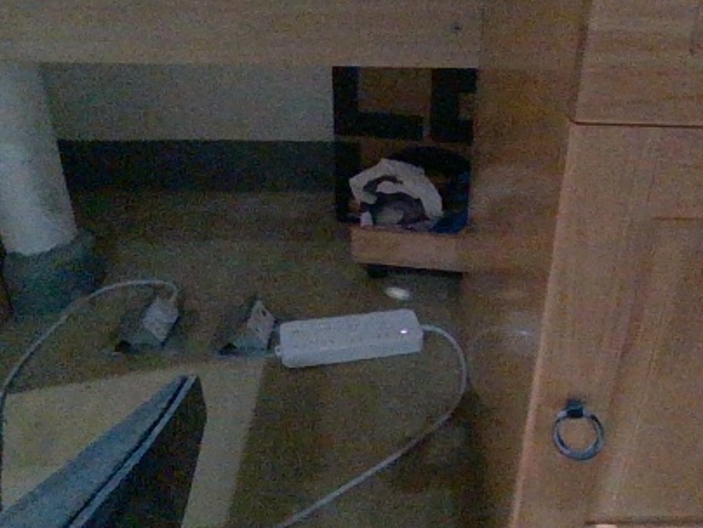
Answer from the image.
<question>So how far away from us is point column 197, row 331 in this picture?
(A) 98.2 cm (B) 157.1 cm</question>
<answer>A</answer>
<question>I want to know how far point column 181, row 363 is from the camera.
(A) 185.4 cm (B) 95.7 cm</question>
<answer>B</answer>
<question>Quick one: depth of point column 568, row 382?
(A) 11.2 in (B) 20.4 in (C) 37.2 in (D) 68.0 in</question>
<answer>B</answer>
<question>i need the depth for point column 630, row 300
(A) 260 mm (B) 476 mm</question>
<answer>B</answer>
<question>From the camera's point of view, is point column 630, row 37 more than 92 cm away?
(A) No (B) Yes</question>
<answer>A</answer>
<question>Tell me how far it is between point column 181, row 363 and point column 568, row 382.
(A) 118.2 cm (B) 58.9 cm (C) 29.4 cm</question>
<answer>B</answer>
